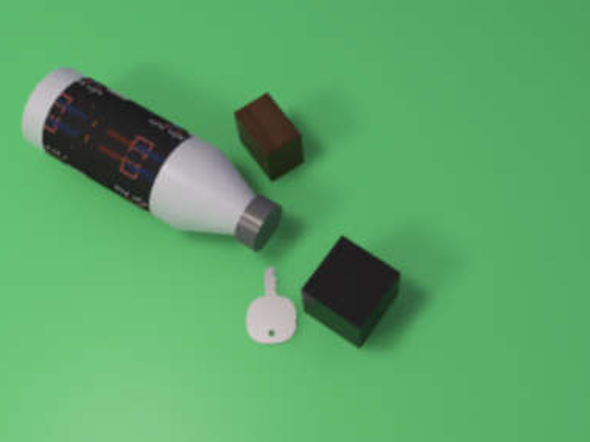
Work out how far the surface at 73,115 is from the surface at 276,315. around 0.162 m
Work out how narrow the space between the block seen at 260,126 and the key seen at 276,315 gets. around 0.055 m
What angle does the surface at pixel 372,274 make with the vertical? around 90 degrees
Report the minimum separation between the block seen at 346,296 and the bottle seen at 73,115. around 0.038 m
